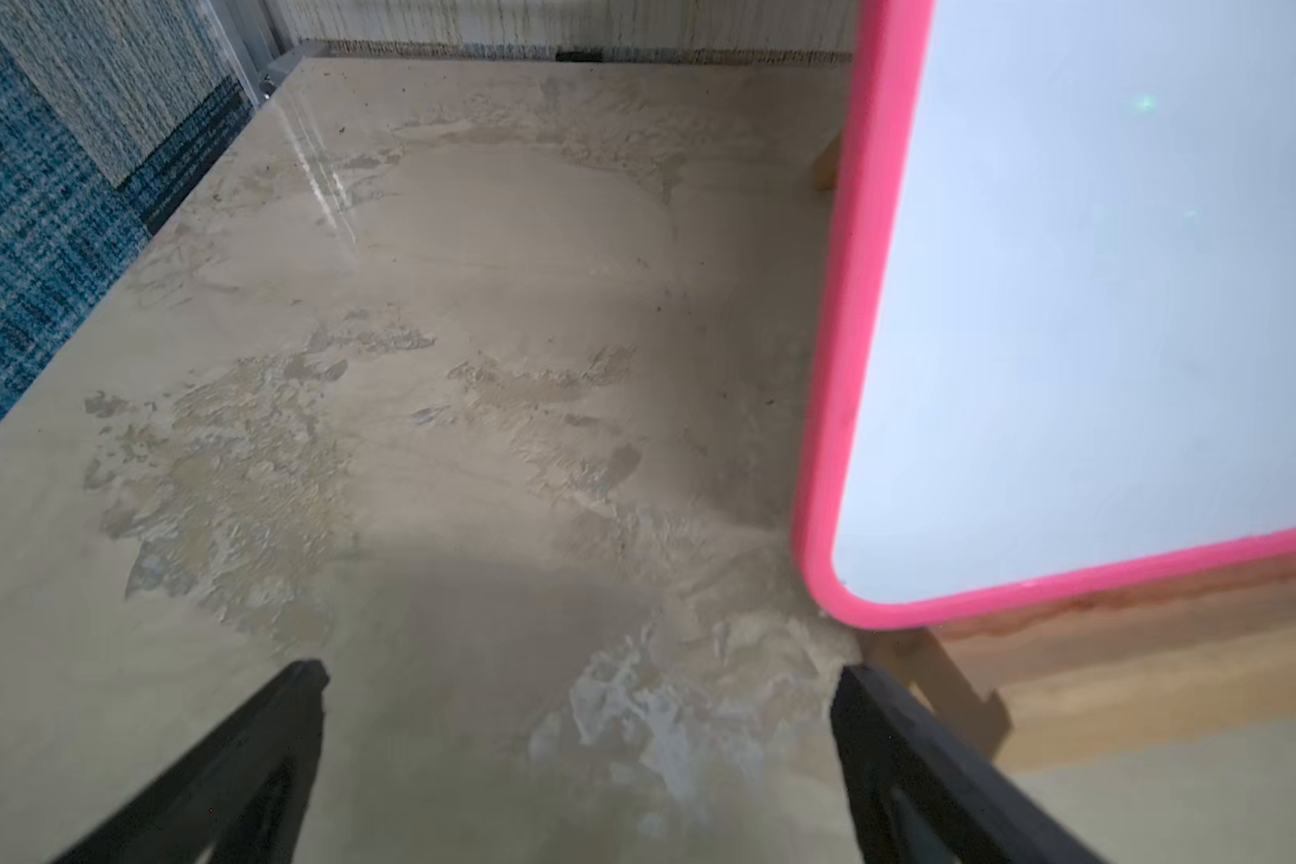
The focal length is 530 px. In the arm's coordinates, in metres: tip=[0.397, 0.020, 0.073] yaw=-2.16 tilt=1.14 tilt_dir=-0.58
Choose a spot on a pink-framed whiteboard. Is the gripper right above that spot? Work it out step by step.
Pink-framed whiteboard: pixel (1087, 295)
Going straight down, the gripper lands at: (595, 738)
Gap right in the picture ≈ 0.076 m
Gap up in the picture ≈ 0.039 m
Picture right, in the arm's axes = (cos(yaw), sin(yaw)) = (cos(-2.16), sin(-2.16)) = (-0.556, -0.831)
Picture up, in the arm's axes = (-sin(yaw), cos(yaw)) = (0.831, -0.556)
Move = gap right · picture right + gap up · picture up = 0.076 · (-0.556, -0.831) + 0.039 · (0.831, -0.556) = (-0.010, -0.085) m
Target = tip + move = (0.397, 0.020) + (-0.010, -0.085) = (0.387, -0.065) m
Distance to move = √((-0.010)² + (-0.085)²) = 0.086 m
Lined up (within 0.02 m)? 0.086 ≥ 0.02, so no
